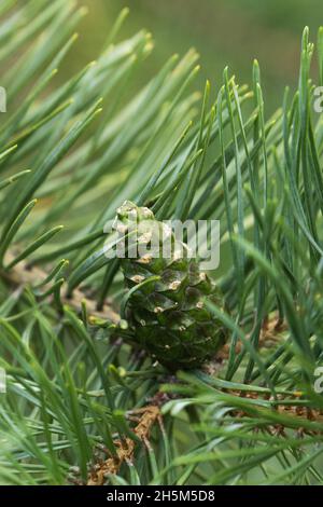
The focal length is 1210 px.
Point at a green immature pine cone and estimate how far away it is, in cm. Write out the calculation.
Pixel: (166, 293)
Edges: (127, 201), (196, 367)
Size in pixels = √((196 − 127)² + (367 − 201)²) = 180 px
Real size ≈ 4.2 cm
Distance = focal length × real size ÷ size in pixels = 1210 × 4.2 ÷ 180 = 28.2 cm
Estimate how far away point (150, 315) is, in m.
0.283
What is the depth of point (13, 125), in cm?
34.2
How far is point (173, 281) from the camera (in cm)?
28.1
